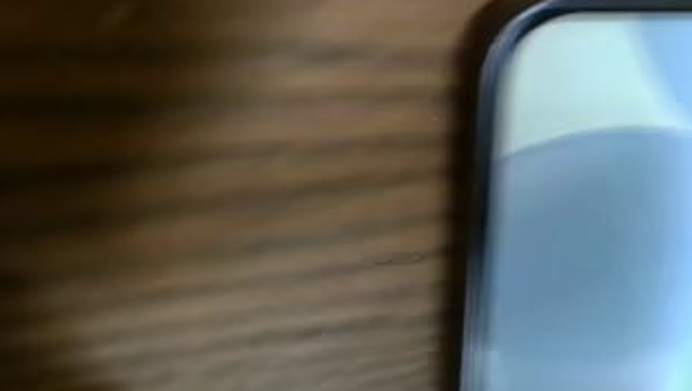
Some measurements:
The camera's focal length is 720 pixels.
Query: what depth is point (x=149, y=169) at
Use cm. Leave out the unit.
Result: 8.4
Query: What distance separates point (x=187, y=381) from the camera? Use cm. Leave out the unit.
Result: 9.5
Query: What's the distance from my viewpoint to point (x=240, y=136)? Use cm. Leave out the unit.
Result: 8.6
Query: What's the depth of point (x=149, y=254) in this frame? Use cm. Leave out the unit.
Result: 8.8
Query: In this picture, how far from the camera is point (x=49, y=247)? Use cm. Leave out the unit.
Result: 8.4
